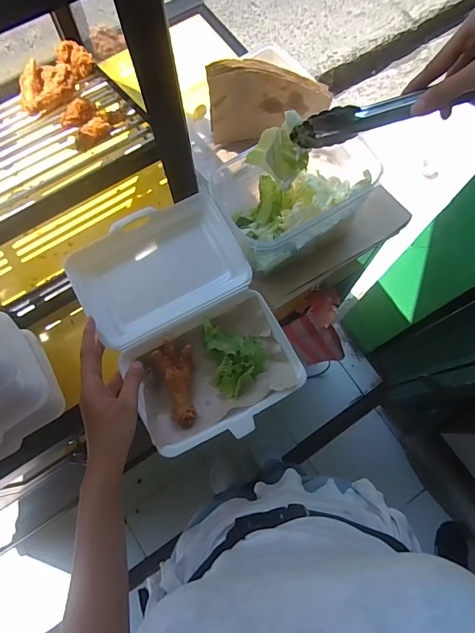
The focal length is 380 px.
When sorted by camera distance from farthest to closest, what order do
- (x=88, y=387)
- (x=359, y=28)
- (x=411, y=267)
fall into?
(x=359, y=28)
(x=411, y=267)
(x=88, y=387)

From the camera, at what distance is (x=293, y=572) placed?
24.4cm

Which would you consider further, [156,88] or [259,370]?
[259,370]

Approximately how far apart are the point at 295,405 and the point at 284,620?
1143 mm

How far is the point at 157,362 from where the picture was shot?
17.22 inches

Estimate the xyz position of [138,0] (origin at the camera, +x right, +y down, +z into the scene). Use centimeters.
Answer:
(-7.6, -24.3, 29.5)

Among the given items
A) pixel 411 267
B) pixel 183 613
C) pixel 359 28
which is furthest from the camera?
pixel 359 28

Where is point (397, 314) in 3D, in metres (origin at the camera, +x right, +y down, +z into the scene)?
(0.445, -0.005, 1.067)

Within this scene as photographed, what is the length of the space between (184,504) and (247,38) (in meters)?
2.07

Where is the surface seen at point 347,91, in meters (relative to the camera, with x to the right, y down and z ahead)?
(0.533, -1.087, 1.849)

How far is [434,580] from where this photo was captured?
19.9cm

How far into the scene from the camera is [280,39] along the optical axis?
72.88 inches

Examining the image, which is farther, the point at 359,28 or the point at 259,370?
the point at 359,28

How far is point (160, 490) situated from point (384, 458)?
0.75 meters

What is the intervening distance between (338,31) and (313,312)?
184.5 cm

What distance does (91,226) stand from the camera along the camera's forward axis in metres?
0.57

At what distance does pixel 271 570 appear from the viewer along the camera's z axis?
0.830ft

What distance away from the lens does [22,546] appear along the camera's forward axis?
1198mm

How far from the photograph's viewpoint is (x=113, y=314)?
456 mm

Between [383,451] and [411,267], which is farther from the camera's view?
[383,451]

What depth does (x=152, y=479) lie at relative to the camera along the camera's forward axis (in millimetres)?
1258

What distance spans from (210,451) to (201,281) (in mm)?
948

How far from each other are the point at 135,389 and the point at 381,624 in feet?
0.96
